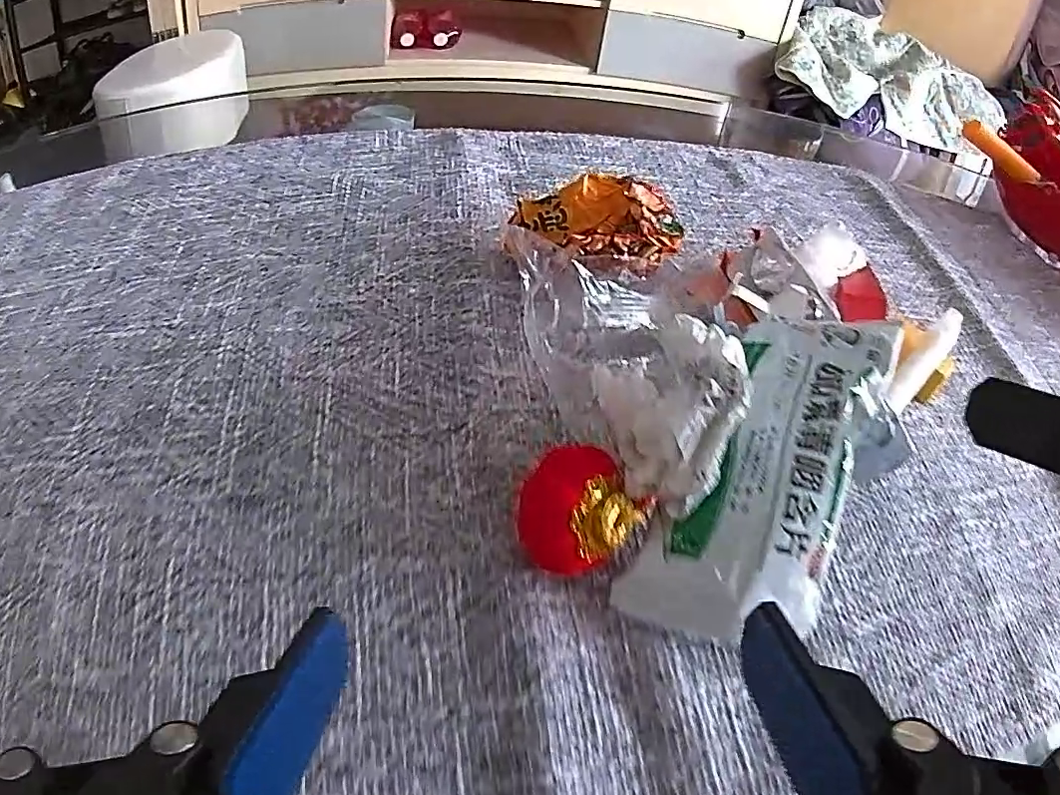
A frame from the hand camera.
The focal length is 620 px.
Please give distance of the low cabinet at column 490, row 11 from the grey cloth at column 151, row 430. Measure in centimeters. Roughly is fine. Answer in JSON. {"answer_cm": 160}
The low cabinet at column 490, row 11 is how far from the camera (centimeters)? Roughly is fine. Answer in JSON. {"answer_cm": 131}
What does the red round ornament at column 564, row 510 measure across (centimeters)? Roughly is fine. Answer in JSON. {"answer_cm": 3}
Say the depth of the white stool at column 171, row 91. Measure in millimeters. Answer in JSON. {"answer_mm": 788}
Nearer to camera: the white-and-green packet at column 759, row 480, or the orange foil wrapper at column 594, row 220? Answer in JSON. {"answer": "white-and-green packet"}
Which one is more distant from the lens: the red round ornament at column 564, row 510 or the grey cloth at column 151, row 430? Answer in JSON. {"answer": "grey cloth"}
